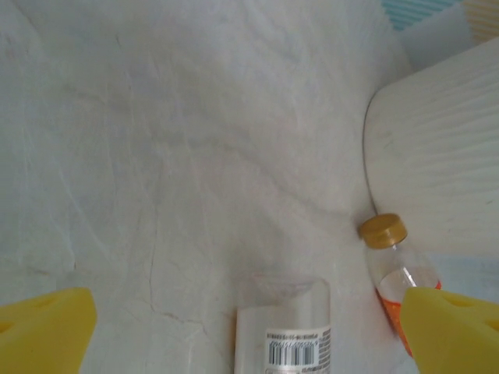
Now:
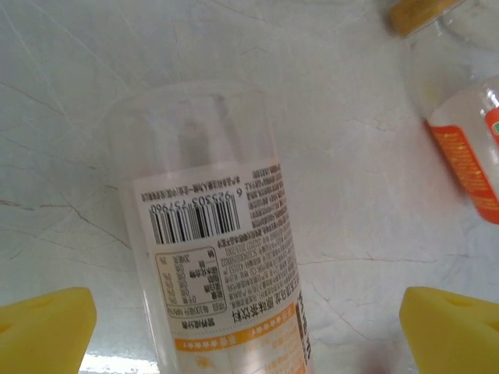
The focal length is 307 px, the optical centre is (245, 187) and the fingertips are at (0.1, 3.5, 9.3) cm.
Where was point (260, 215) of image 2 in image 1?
[322, 357]
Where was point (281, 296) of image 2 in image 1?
out of view
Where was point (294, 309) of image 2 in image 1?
out of view
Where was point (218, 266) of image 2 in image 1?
out of view
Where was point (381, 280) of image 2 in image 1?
out of view
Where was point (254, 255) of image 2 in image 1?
out of view
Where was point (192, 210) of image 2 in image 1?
[293, 349]
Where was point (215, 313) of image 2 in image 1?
out of view
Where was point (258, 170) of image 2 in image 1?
[325, 331]
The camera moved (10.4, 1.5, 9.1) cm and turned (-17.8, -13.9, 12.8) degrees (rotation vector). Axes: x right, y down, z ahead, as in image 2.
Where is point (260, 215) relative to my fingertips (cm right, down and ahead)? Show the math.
Match in image 1: (322, 357)
Lens distortion: small
With the camera's turn undone = (322, 357) rotated by (17.8, 13.9, -12.8) degrees = (421, 230)
Shift in x = 421 - 260 = 161 px
Pixels from centre = 421 - 245 = 176 px
Depth = (focal length * move right - pixels from centre * move ahead) / shift = (307 * 10.4 - 176 * 9.1) / 161 = (3192.8 - 1601.6) / 161 = 1591.2 / 161 = 9.9 cm
Right of the camera = (x - centre x) * depth / focal length = (260 - 245) * 9.9 / 307 = 0.5 cm
Down from the camera = (y - centre y) * depth / focal length = (215 - 187) * 9.9 / 307 = 0.9 cm
Offset = (right, down, depth) - fingertips = (0.5, 0.9, 9.9) - (0.1, 3.5, 9.3) = (0.4, -2.6, 0.6) cm
Between the fingers? no
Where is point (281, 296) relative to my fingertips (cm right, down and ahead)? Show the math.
Match in image 1: out of view, so can't triangulate
Estimated depth ≈ 9.5 cm
Right of the camera = (x - centre x) * depth / focal length = (281 - 245) * 9.5 / 307 = 1.1 cm
Down from the camera = (y - centre y) * depth / focal length = (296 - 187) * 9.5 / 307 = 3.4 cm
Offset = (right, down, depth) - fingertips = (1.1, 3.4, 9.5) - (0.1, 3.5, 9.3) = (1.0, -0.1, 0.2) cm
Between the fingers? yes
